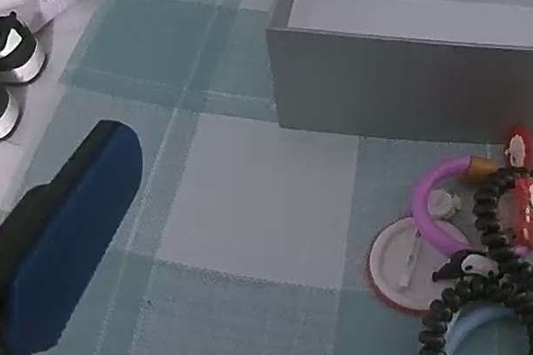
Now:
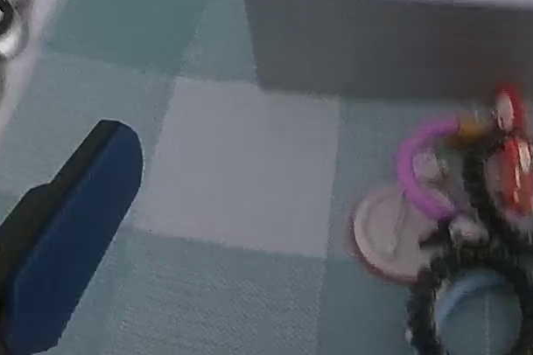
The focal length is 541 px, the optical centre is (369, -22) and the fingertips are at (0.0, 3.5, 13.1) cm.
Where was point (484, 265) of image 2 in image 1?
[493, 298]
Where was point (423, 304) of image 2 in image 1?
[434, 335]
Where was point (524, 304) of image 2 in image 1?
[532, 336]
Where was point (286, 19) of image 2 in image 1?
[307, 61]
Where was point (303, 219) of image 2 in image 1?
[319, 253]
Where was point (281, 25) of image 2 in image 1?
[302, 67]
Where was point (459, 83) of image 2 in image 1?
[472, 123]
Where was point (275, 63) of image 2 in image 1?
[295, 103]
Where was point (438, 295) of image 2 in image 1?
[448, 327]
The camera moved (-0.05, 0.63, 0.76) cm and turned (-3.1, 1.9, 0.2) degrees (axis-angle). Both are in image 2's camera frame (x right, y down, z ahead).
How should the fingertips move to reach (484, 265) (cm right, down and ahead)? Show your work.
In image 1: (493, 298)
Lens distortion: too large to triangulate
Depth by eye ≈ 16.1 cm
Right of the camera ≈ 3.9 cm
Down from the camera ≈ 9.7 cm
Offset = (right, down, depth) - fingertips = (3.9, 9.7, 16.1) - (0.0, 3.5, 13.1) = (3.9, 6.2, 3.0) cm
Would the fingertips close on that exact spot? no
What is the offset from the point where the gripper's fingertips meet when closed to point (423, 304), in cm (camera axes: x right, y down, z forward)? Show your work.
In image 1: (434, 335)
Lens distortion: too large to triangulate
Depth by eye ≈ 14.4 cm
Right of the camera ≈ 1.7 cm
Down from the camera ≈ 10.0 cm
Offset = (right, down, depth) - fingertips = (1.7, 10.0, 14.4) - (0.0, 3.5, 13.1) = (1.7, 6.5, 1.3) cm
Would the fingertips close on that exact spot? no
